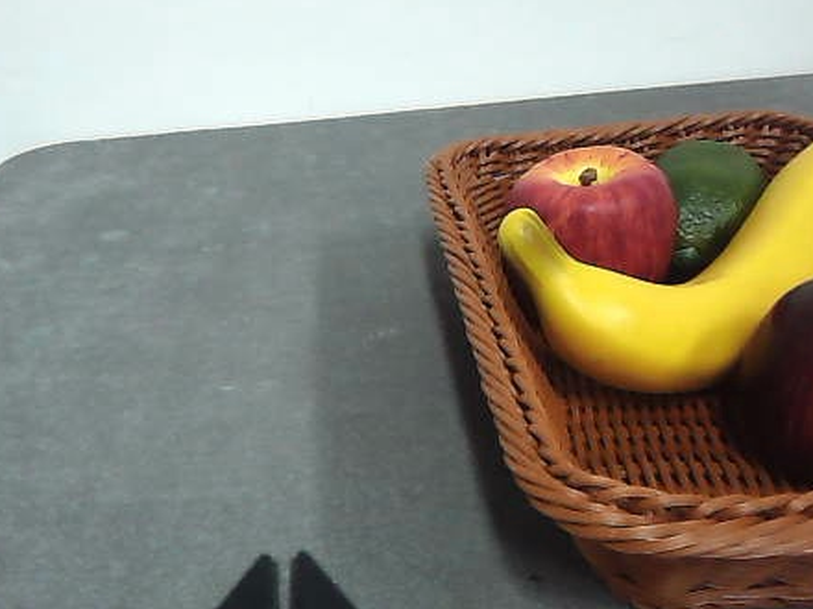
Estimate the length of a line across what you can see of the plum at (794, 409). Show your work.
Real span ≈ 6.2 cm
Opposite edges: (794, 288), (794, 478)
Apparent span = 478 - 288 = 190 px
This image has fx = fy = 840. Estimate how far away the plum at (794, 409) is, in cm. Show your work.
Depth = focal length · real span / apparent span = 840 · 6.2 / 190 = 27.4 cm
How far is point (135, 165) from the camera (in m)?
0.666
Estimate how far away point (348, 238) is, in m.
0.499
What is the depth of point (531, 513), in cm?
29.1
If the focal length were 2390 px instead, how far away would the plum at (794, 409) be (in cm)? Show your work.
Depth = focal length · real span / apparent span = 2390 · 6.2 / 190 = 78.0 cm
